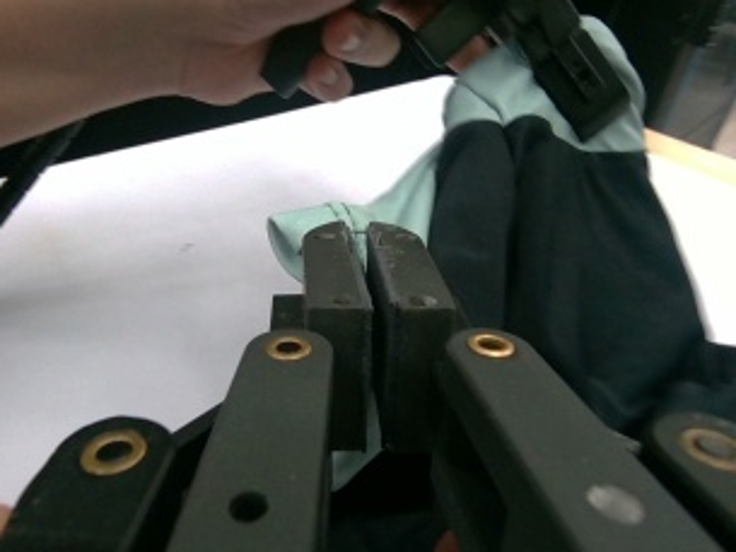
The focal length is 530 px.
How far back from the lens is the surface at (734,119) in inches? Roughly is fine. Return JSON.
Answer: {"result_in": 96}
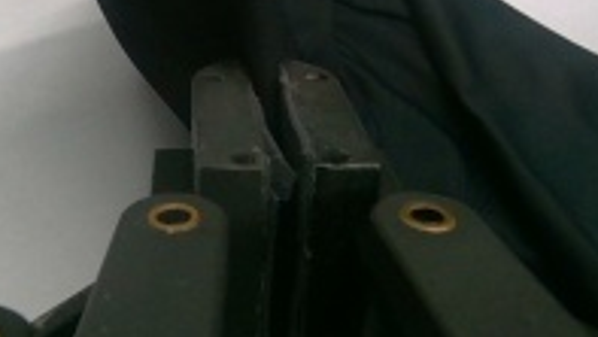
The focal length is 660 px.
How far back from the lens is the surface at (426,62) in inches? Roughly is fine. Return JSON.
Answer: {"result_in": 9}
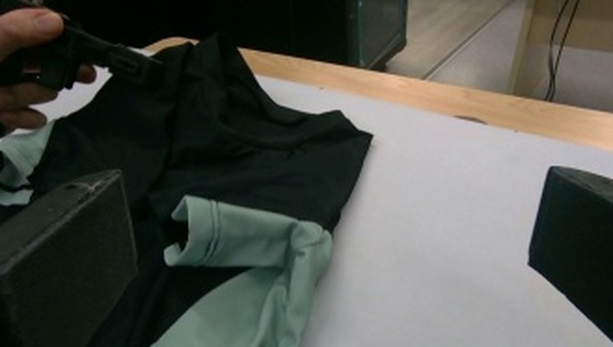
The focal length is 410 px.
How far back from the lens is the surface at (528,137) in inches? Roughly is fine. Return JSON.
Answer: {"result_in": 13}
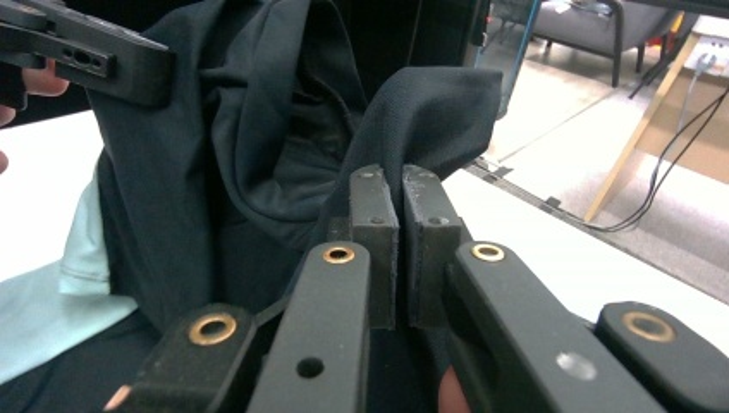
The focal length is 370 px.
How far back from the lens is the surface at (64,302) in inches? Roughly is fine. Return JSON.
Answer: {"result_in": 9}
